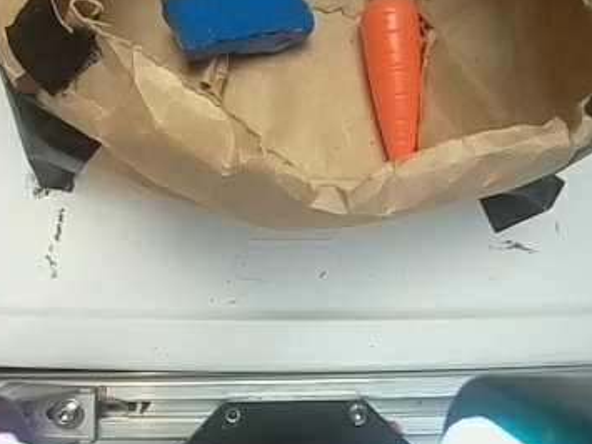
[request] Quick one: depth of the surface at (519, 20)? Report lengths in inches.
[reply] 12 inches.
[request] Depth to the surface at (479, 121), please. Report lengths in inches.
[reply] 12 inches.
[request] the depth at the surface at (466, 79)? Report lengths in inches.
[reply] 12 inches.
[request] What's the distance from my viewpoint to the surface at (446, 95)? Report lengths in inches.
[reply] 12 inches.
